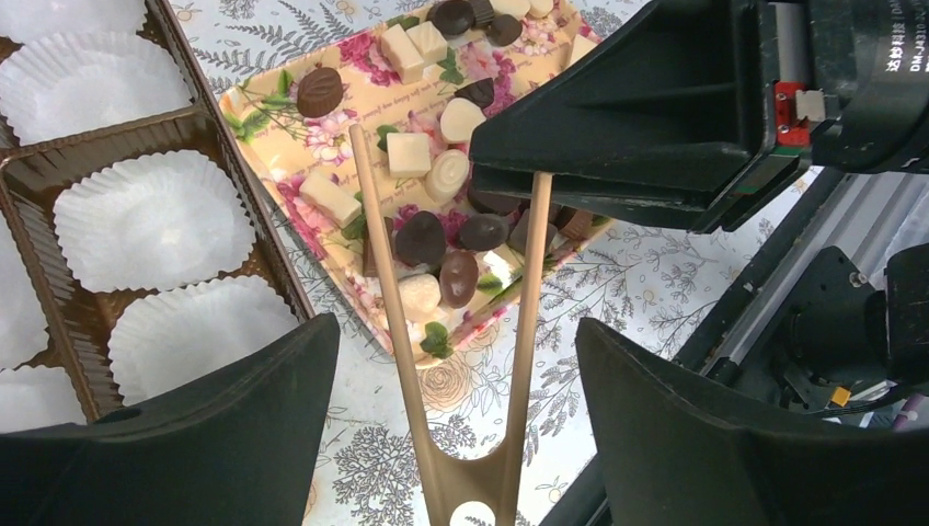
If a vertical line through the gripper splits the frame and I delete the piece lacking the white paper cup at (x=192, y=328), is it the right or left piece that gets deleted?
right
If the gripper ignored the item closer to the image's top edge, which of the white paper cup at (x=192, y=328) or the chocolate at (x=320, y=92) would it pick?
the white paper cup
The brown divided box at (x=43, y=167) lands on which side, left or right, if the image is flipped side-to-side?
right
